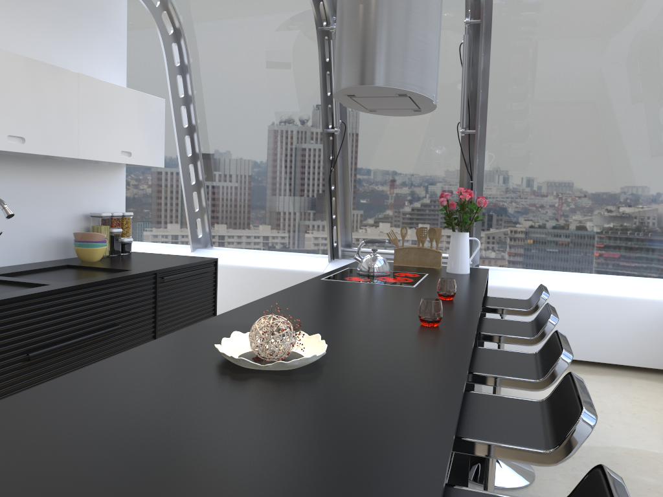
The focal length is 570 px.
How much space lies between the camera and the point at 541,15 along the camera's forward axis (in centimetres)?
462

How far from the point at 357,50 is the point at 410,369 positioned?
1955 millimetres

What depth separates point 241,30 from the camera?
211 inches

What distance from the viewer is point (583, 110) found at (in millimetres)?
4813

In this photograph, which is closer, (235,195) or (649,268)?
(649,268)

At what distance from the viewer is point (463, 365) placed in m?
1.75

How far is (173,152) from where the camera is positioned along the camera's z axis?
6.09m

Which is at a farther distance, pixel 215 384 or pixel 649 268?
pixel 649 268

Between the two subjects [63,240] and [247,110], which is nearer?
[63,240]

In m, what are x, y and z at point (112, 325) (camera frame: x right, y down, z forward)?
(-1.22, 0.43, 3.20)

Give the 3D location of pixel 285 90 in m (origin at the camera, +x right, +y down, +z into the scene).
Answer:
(-0.44, -1.52, 5.50)

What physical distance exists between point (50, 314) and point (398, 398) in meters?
2.01

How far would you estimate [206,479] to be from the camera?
991mm

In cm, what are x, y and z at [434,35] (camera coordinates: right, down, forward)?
(59, -122, 329)

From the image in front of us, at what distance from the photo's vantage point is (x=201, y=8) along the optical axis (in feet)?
17.4

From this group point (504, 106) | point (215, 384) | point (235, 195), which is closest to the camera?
point (215, 384)

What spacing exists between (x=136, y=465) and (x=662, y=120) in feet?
16.3

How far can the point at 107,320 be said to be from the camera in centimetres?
316

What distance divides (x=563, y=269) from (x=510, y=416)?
404 cm

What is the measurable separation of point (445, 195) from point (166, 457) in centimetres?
317

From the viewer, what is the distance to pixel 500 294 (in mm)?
5018

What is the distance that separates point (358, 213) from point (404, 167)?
664 millimetres

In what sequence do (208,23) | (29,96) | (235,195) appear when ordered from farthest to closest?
(235,195) > (208,23) > (29,96)
